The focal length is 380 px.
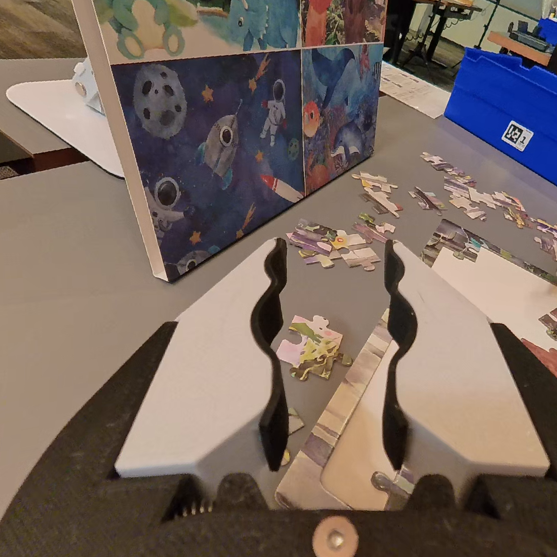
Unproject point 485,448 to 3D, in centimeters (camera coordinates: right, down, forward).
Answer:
(3.6, 2.9, 6.0)

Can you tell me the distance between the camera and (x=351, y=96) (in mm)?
346

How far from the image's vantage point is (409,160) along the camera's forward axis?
1.463 ft

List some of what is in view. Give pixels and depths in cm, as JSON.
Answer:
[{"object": "blue bin", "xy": [545, 118], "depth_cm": 48.3}, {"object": "picture box", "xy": [227, 26], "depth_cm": 21.3}, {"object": "grey worktop", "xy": [12, 319], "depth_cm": 20.2}, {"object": "puzzle tray", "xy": [526, 299], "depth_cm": 28.8}]

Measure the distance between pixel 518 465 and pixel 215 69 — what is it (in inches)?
8.85

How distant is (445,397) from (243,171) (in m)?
0.216

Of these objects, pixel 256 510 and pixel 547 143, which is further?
pixel 547 143

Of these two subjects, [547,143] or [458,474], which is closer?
[458,474]

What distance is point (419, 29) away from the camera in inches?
174.93

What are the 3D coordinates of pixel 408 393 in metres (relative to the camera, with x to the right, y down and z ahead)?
(0.026, 0.023, 0.072)

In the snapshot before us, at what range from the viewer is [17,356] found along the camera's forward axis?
0.189 m

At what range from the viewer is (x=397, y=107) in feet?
1.940

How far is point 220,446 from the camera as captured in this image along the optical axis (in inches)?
2.67

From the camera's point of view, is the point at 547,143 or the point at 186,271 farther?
the point at 547,143

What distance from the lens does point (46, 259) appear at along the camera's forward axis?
23.3cm

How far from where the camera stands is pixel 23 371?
0.185m

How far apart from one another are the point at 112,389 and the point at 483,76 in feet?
2.172
